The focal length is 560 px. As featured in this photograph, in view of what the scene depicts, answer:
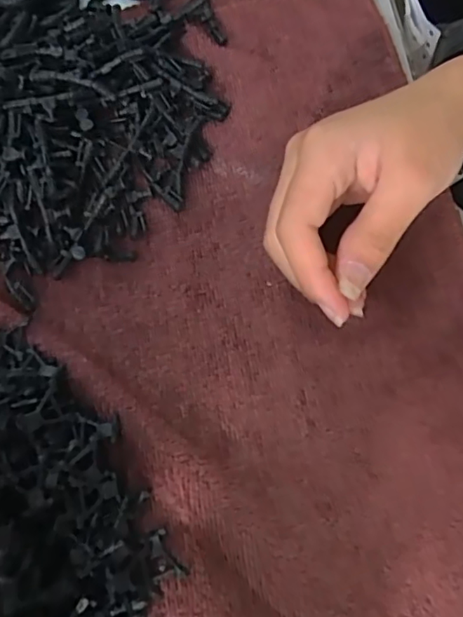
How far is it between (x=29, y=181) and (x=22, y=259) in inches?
1.61

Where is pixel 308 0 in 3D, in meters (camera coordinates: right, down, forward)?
(0.048, -0.191, 0.319)

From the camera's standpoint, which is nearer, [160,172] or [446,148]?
[446,148]

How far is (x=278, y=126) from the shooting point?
0.302 metres

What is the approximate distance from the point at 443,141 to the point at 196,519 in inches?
7.53

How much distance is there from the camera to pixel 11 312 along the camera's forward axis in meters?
0.277

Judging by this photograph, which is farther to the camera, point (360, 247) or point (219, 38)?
point (219, 38)

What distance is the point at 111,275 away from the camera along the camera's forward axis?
29.0 cm

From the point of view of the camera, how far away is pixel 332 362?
0.892 ft

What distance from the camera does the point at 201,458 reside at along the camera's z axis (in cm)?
25.7

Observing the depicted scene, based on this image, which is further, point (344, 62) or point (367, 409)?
point (344, 62)

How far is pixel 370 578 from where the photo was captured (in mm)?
251

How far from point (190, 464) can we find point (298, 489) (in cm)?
4.9

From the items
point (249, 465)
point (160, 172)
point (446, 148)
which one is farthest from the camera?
point (160, 172)

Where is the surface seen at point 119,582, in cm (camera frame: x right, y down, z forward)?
(-4.4, 10.5, 24.4)

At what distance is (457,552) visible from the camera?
0.826ft

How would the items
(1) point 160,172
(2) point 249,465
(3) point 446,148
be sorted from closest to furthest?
(3) point 446,148
(2) point 249,465
(1) point 160,172

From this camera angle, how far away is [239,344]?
0.907ft

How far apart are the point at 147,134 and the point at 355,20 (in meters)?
0.145

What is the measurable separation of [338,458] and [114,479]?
0.098 meters

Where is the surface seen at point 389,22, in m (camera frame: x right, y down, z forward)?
(0.097, -0.175, 0.315)

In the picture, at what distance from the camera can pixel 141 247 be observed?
0.290 meters

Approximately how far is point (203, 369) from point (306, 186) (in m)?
0.103
